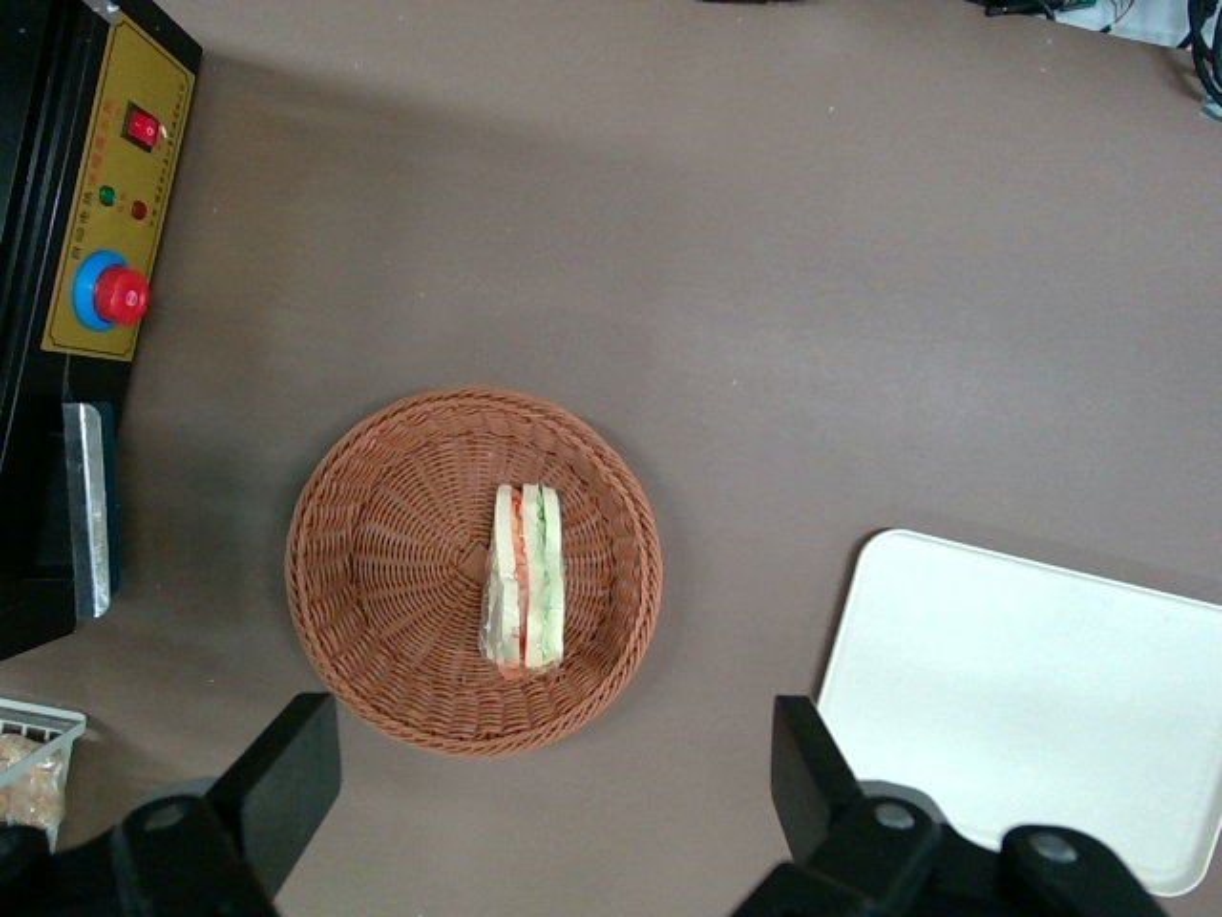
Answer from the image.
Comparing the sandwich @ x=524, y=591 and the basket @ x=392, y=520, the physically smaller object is the sandwich.
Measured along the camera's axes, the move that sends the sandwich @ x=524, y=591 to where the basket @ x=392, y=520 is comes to 119 mm to the left, 45 mm up and 80 mm forward.
